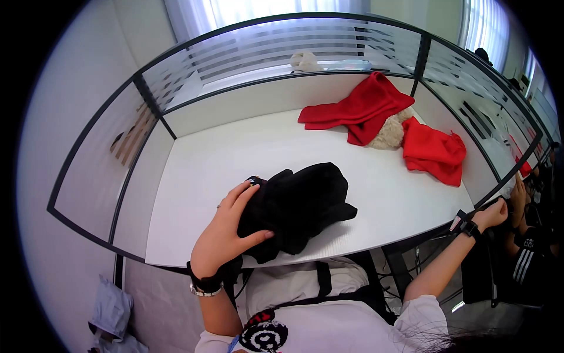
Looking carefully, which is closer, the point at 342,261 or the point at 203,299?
the point at 203,299

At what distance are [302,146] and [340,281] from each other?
37.5 cm

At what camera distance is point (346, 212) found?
324 mm

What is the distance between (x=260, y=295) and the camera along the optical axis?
38.2cm

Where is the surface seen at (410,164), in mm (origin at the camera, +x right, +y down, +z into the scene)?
(328, -69, 422)

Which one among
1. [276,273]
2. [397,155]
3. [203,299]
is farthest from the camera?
[397,155]

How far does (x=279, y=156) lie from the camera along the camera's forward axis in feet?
1.673

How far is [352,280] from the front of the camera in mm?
382

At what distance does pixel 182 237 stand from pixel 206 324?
0.856 feet

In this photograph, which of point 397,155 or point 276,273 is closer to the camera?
point 276,273

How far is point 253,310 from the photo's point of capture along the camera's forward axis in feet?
1.200

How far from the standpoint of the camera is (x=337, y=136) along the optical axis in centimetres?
50.9

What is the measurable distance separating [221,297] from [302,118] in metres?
0.541

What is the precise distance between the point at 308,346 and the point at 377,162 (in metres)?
0.458

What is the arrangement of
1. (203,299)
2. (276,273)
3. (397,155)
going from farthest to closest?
(397,155) → (276,273) → (203,299)

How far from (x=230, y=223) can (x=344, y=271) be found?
304 mm

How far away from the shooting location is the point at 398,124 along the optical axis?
16.46 inches

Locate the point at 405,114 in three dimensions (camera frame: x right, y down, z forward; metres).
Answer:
(0.342, -0.226, 0.434)

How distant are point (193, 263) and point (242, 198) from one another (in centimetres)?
13.9

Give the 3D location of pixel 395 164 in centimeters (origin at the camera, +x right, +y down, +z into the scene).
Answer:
(29.3, -7.1, 44.9)

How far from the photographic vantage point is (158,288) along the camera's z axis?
944mm

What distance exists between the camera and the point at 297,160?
0.495 m
